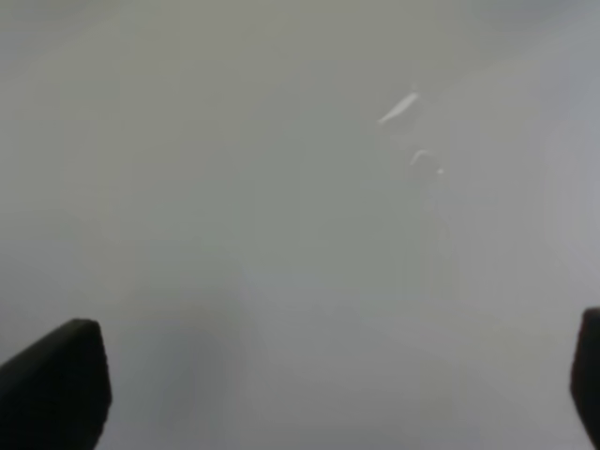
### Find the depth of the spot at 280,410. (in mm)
219 millimetres

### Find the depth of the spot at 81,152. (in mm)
237 millimetres

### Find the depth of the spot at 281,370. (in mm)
221 millimetres

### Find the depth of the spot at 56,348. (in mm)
110 millimetres

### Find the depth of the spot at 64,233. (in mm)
232 millimetres

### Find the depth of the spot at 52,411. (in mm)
106 millimetres

